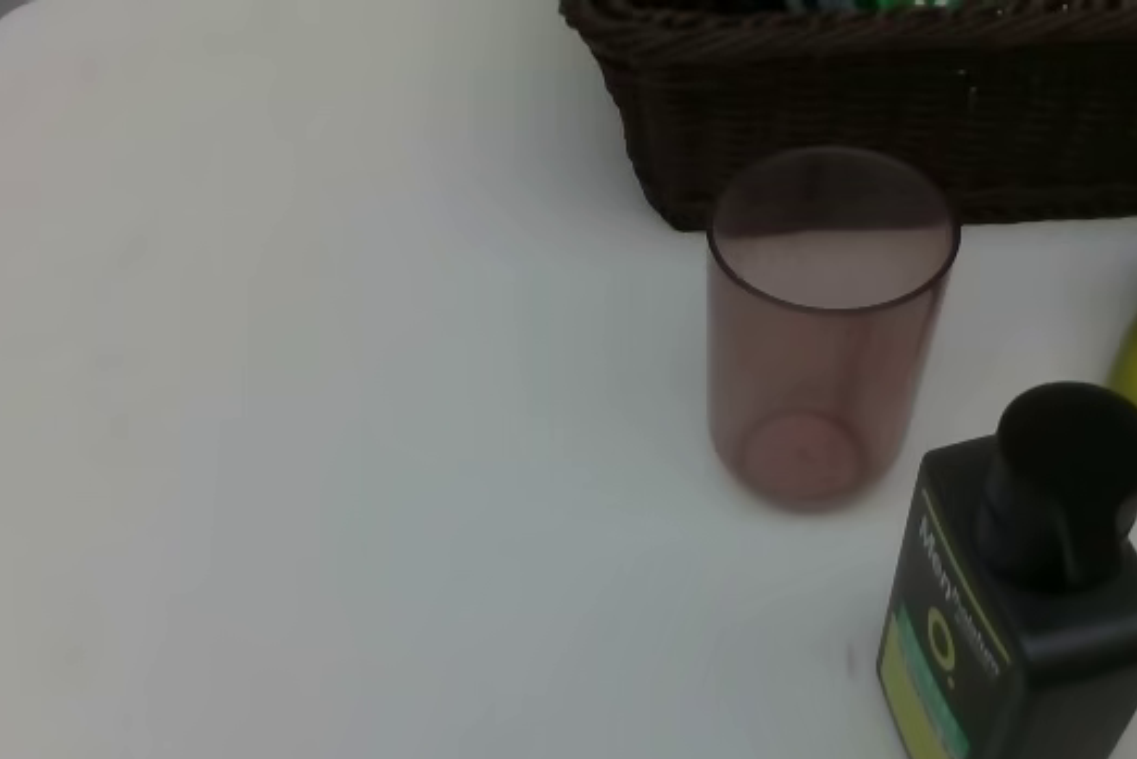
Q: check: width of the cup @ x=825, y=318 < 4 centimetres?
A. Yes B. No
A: B.
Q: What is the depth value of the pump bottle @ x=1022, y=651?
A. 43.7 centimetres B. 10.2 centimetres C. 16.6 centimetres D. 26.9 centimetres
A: D.
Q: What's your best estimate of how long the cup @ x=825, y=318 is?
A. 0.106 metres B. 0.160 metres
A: A.
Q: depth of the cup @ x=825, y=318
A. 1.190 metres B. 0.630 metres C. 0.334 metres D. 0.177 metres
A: C.
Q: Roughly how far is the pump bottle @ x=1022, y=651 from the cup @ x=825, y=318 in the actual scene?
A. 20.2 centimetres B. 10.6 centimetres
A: B.
